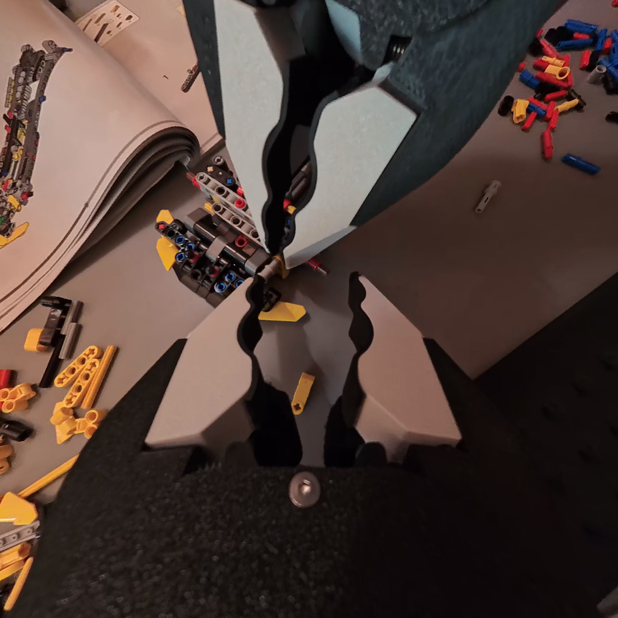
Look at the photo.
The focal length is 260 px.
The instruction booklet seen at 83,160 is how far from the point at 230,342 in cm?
18.0
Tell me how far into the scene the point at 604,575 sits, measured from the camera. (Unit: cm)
11.6
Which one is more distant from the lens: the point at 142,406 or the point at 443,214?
point at 443,214
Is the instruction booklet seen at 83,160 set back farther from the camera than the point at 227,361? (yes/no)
Yes.
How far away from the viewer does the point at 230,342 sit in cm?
9.1
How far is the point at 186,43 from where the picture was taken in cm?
22.0
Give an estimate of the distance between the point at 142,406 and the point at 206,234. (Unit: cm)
11.1
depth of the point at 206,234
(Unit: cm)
15.4
